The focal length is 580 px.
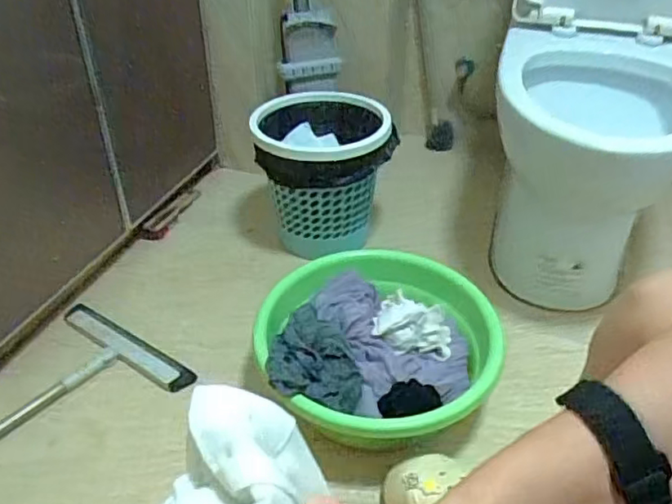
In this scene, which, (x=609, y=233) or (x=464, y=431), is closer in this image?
(x=464, y=431)

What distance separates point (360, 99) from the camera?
3.676 feet

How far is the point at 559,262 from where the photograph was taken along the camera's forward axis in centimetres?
101.2

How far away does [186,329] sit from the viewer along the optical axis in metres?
1.034

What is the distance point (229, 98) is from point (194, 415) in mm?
1225

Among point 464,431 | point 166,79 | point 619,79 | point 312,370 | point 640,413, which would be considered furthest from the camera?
point 166,79

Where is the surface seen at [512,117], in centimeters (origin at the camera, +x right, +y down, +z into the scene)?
(31.3, -23.9, 102.6)

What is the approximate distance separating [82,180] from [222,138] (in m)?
0.412

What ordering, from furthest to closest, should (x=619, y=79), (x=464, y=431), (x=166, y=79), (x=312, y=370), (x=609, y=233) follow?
(x=166, y=79), (x=619, y=79), (x=609, y=233), (x=464, y=431), (x=312, y=370)

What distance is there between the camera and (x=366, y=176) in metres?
1.051

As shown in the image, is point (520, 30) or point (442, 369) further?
point (520, 30)

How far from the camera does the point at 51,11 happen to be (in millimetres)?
910

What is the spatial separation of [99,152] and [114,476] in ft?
2.014

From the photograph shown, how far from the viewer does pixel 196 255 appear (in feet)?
3.897

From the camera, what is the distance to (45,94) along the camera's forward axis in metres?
1.024

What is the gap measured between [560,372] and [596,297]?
195mm

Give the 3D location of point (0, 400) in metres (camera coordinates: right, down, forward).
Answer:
(-0.526, 0.233, 0.919)

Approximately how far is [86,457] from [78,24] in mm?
691

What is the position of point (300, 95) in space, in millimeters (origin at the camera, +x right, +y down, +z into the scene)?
(-69, -306, 1138)

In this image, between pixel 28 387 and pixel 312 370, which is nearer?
pixel 312 370

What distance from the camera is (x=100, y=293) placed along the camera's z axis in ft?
3.545

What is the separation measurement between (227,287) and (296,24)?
544 millimetres

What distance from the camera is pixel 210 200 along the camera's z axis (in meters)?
1.295
